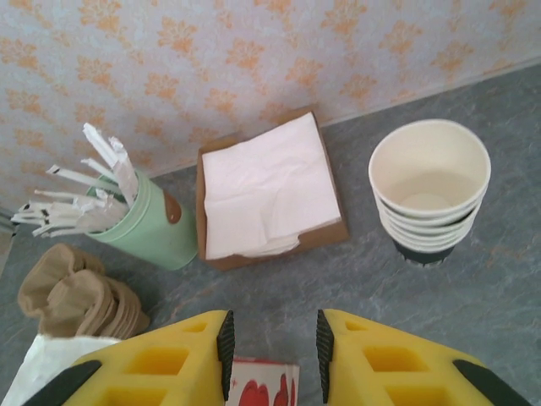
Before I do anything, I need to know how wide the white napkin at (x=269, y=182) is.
196 mm

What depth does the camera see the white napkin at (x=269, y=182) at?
501 mm

